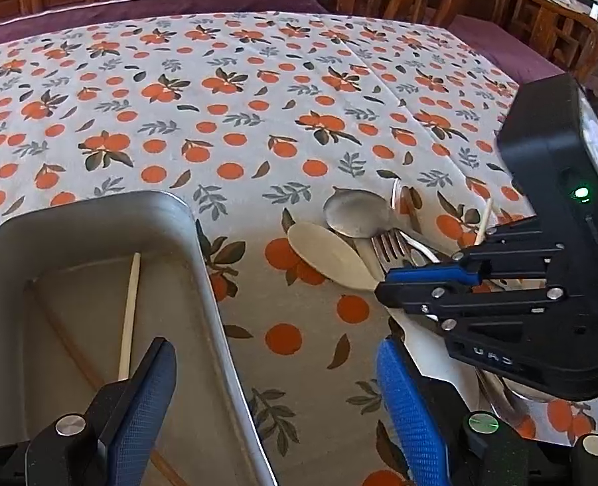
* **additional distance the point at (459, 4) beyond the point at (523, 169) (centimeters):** 64
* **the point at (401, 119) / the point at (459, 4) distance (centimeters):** 58
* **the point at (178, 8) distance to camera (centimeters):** 91
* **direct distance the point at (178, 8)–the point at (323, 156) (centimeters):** 84
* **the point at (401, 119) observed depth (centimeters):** 42
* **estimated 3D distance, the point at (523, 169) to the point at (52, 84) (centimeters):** 49
